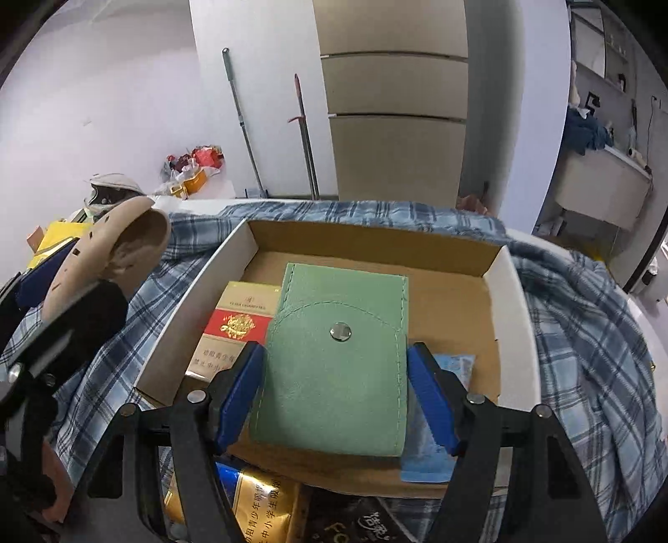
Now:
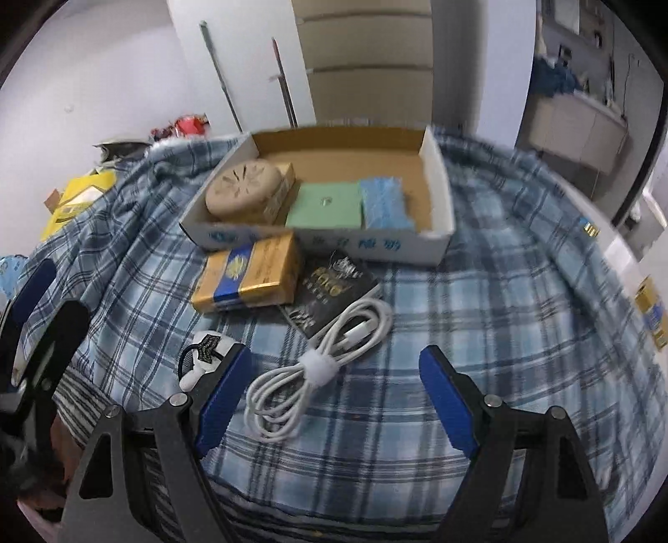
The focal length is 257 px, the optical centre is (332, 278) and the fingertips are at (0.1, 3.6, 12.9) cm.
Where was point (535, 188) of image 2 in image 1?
[618, 342]
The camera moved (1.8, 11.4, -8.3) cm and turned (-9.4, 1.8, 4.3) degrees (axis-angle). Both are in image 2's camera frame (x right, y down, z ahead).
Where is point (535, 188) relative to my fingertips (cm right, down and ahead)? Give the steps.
Same point in image 1: (618, 342)
Lens distortion: too large to triangulate
Depth by eye ≈ 20.0 cm
Right of the camera ≈ 21.9 cm
Down from the camera ≈ -9.7 cm
From the fingertips = (right, down, depth) − fingertips = (21.9, -9.7, 20.0) − (0.1, 3.6, 12.9) = (21.8, -13.3, 7.1) cm
Between the fingers? no
